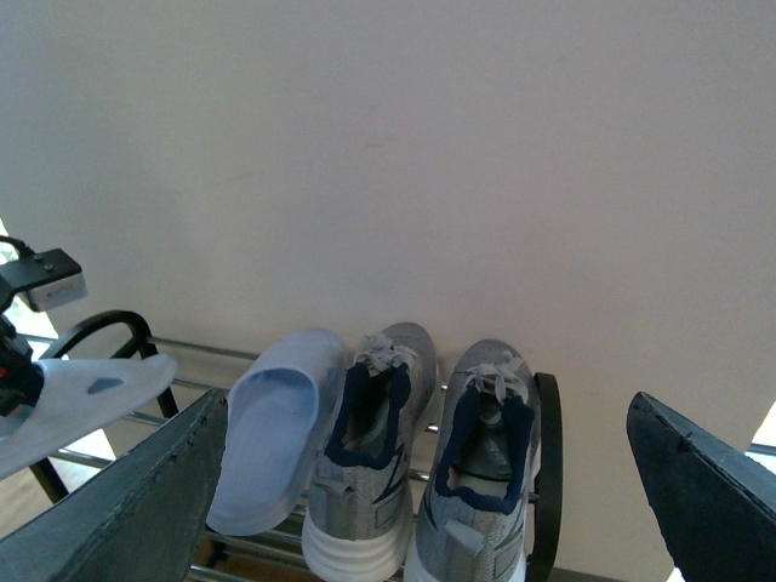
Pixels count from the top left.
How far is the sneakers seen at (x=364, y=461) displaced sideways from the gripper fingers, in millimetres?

Probably 25 millimetres left.

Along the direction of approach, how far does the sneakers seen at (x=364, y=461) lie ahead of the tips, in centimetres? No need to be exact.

Around 16 centimetres forward.

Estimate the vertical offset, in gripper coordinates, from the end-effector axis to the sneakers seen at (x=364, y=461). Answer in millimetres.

Shift 195 millimetres down.

